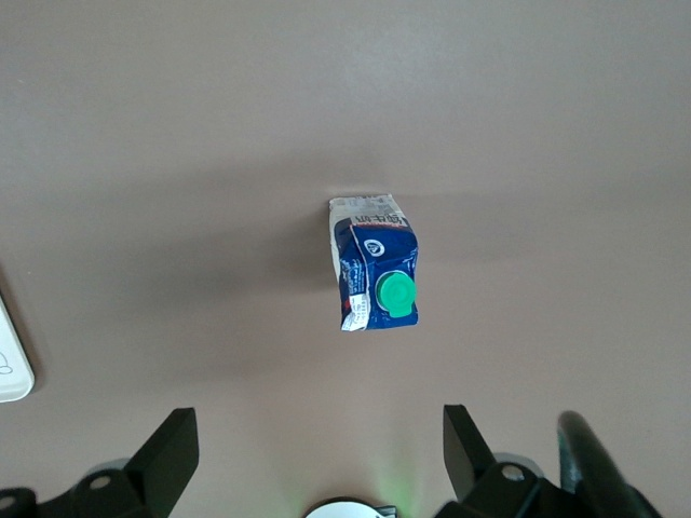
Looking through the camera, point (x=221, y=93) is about 45.9cm away.
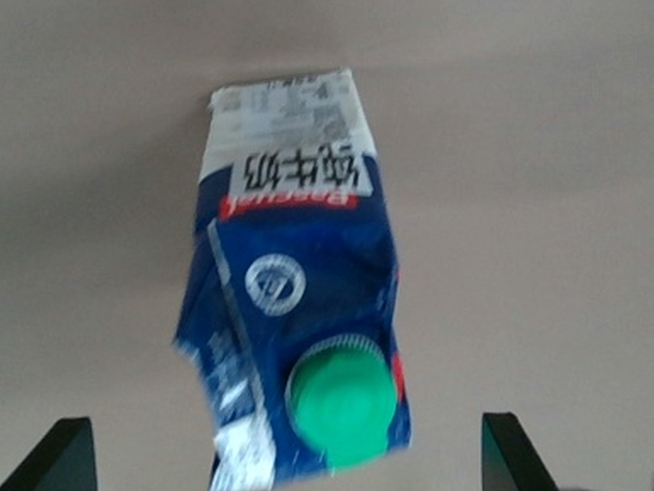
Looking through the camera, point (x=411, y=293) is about 42.3cm away.
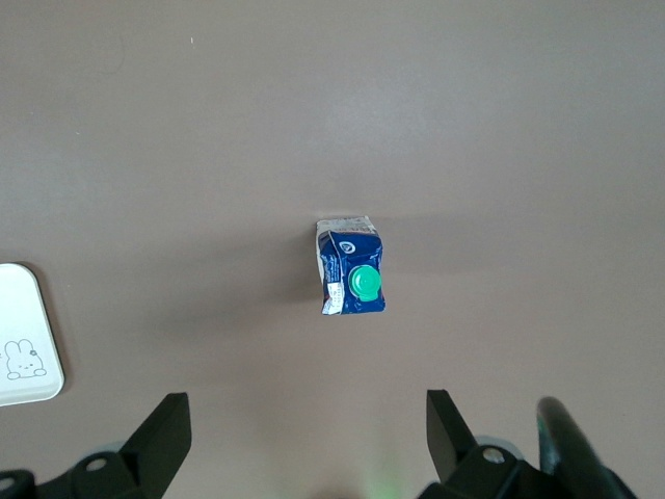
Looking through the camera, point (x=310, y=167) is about 57.4cm away.
